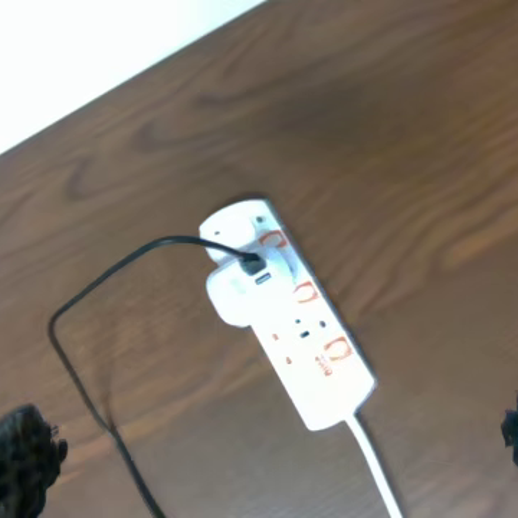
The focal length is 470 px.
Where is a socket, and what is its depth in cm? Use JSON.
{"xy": [284, 304], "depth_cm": 39.6}
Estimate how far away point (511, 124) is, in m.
0.436
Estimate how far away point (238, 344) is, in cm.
42.0
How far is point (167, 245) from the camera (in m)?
0.458
